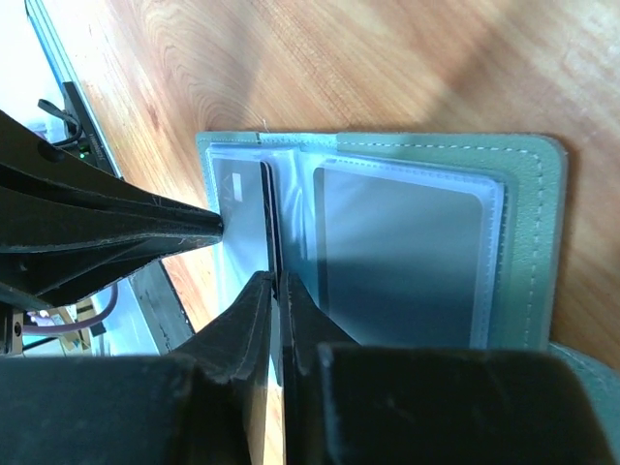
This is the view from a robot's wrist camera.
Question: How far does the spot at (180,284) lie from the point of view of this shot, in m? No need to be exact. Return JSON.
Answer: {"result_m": 0.30}

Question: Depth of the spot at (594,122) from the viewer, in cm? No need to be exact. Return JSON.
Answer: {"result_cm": 7}

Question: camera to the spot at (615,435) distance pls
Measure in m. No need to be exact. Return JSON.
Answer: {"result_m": 0.08}

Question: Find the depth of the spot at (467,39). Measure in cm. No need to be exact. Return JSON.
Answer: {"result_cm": 9}

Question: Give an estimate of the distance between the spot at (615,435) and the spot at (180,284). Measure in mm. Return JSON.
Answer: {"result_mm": 264}

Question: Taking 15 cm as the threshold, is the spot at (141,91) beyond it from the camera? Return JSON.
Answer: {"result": true}

